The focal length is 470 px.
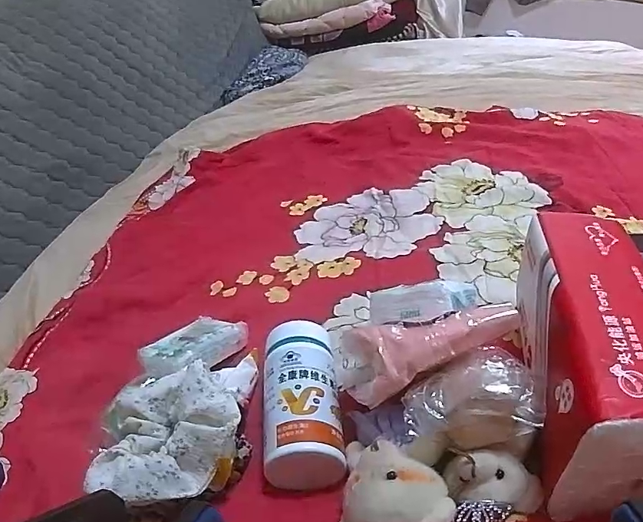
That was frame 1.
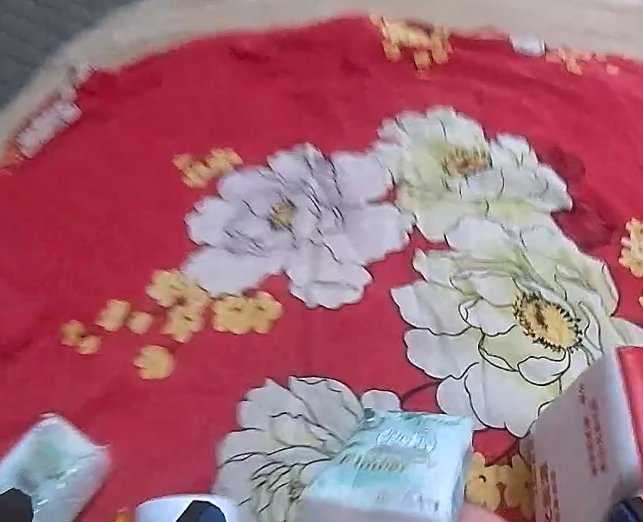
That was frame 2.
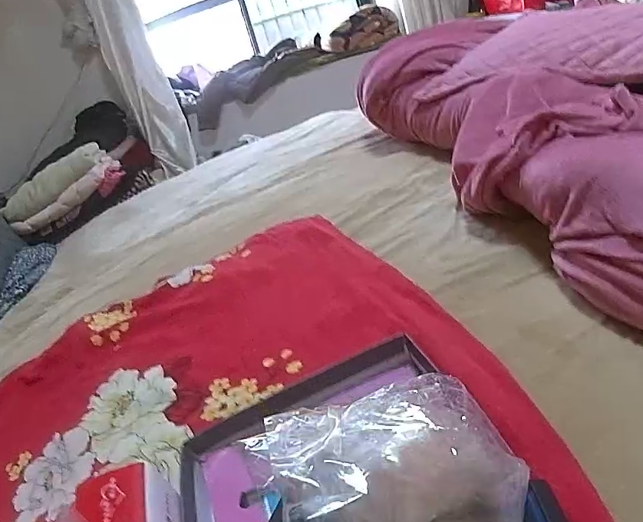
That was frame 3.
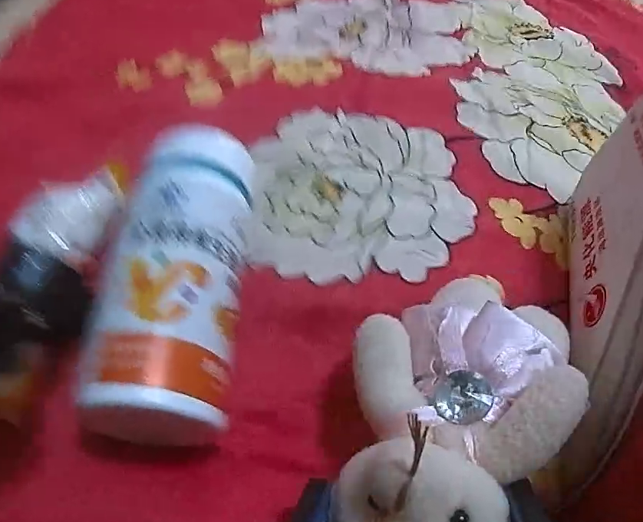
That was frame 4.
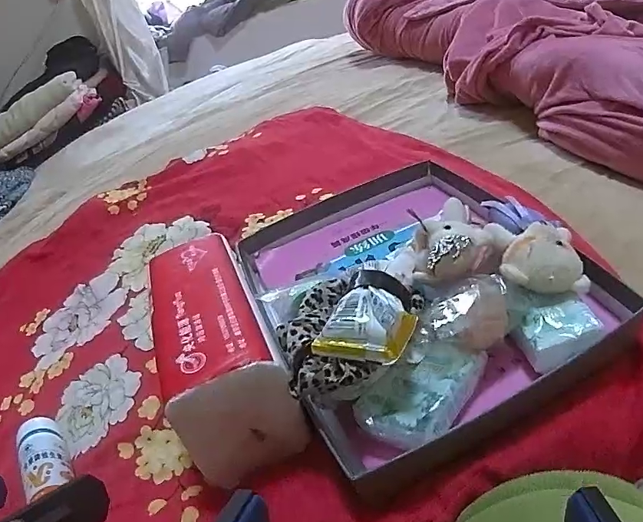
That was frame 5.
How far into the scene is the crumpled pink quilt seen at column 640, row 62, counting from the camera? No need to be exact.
430 mm or so.
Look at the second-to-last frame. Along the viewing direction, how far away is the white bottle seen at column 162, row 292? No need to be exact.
Its depth is about 134 mm.
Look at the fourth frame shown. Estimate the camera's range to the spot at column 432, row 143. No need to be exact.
Depth: 227 mm.
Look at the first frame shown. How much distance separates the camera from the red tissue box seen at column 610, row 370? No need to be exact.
177 mm, roughly.
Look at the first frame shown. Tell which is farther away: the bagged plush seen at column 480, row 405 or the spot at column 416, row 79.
That would be the spot at column 416, row 79.
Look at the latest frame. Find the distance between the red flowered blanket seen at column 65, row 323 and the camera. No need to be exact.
About 546 mm from the camera.
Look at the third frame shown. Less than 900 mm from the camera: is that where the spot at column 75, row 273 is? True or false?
False.
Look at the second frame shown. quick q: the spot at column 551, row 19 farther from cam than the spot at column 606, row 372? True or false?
True.
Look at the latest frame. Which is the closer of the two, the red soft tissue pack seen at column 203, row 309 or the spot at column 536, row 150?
The red soft tissue pack seen at column 203, row 309 sits closer.
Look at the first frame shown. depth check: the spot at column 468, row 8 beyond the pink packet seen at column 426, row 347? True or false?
True.
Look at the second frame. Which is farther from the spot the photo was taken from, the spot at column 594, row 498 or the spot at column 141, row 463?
It's the spot at column 141, row 463.
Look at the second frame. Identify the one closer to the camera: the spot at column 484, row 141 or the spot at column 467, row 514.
I'd say the spot at column 467, row 514.
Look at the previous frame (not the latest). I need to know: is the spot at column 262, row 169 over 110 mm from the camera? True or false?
True.
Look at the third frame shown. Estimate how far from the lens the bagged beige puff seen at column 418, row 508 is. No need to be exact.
Depth: 89 mm.
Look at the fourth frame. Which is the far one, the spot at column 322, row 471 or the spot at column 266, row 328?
The more distant is the spot at column 266, row 328.
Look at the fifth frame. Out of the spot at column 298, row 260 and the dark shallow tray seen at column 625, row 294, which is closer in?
Pretty sure it's the dark shallow tray seen at column 625, row 294.
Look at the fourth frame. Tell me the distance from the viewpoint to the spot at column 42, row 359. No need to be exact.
Somewhere near 158 mm.
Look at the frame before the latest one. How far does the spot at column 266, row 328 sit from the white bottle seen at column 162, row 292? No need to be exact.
About 45 mm apart.
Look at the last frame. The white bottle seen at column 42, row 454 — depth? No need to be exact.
Roughly 314 mm.
